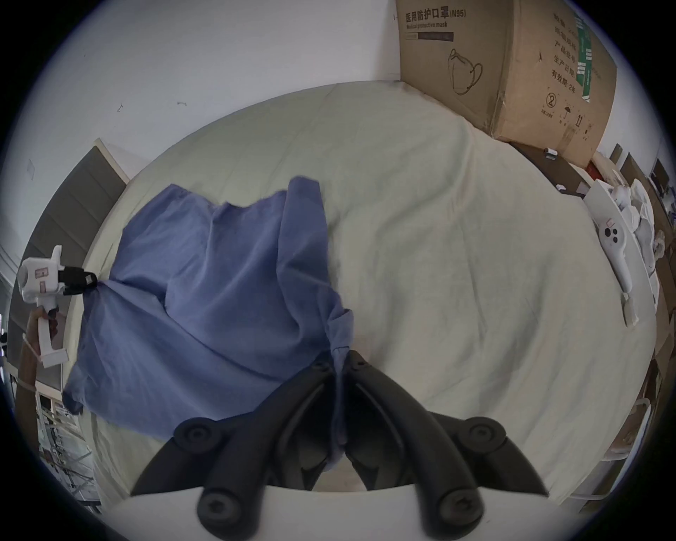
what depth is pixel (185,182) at Somewhere near 31.0 cm.
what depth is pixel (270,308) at Somewhere near 15.3 cm.
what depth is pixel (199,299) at Somewhere near 16.0 cm.
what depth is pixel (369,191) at Somewhere near 20.3 cm.
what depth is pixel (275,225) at Somewhere near 18.0 cm.
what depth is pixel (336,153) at Somewhere near 25.0 cm.
